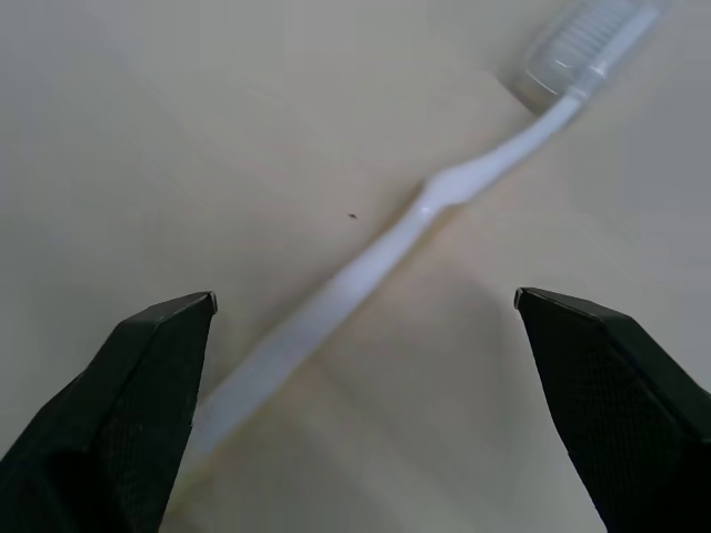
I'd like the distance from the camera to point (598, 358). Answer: Depth: 7.0 centimetres.
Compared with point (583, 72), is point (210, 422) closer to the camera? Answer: Yes.
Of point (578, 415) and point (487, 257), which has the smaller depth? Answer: I'd say point (578, 415).
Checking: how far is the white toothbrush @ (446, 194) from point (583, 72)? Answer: 6.0 centimetres or so.
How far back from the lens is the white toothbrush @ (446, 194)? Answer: Approximately 11.6 centimetres.
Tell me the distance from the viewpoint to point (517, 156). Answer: Looks like 12.1 centimetres.
